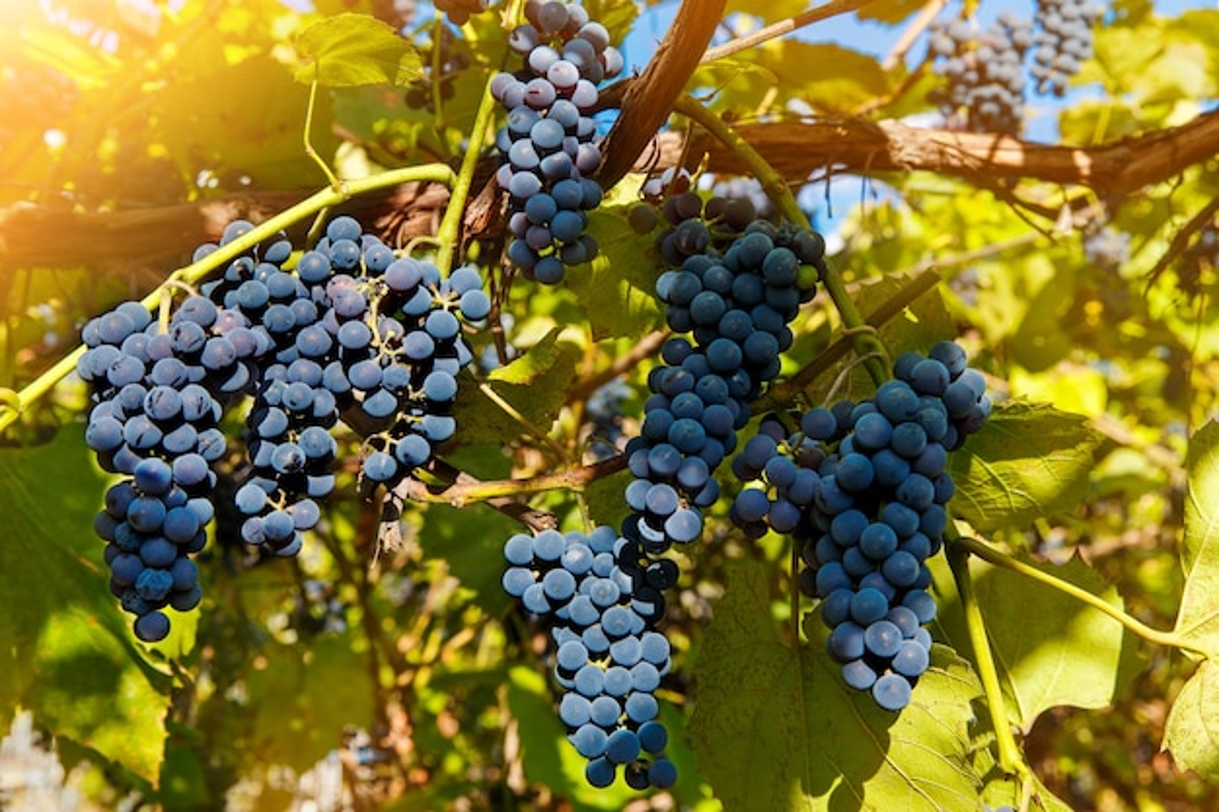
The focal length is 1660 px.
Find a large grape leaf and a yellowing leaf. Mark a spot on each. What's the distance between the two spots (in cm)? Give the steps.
Large grape leaf: at (1048, 637), depth ≈ 81.3 cm
Yellowing leaf: at (355, 53), depth ≈ 74.0 cm
Difference in the image plane ≈ 42.5 cm
Depth difference = 81.3 - 74.0 = 7.3 cm
Distance = sqrt(difference in the image plane^2 + depth difference^2) = sqrt(42.5^2 + 7.3^2) = 43.1 cm
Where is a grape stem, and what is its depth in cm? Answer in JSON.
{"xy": [799, 219], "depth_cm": 71.7}
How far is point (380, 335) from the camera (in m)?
0.658
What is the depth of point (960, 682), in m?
0.670
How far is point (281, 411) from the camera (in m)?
0.655
